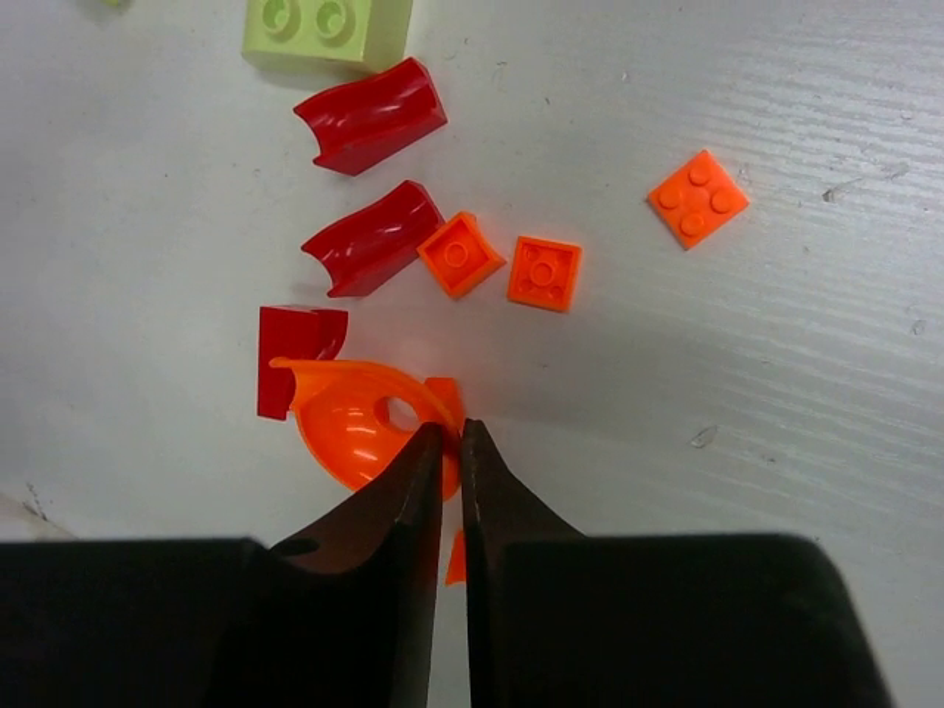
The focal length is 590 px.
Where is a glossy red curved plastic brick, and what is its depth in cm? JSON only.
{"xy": [362, 121], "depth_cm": 14.7}
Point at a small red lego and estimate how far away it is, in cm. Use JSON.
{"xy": [300, 332], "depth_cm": 15.9}
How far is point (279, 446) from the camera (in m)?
0.185
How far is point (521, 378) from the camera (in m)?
0.154
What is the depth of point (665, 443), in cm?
14.3
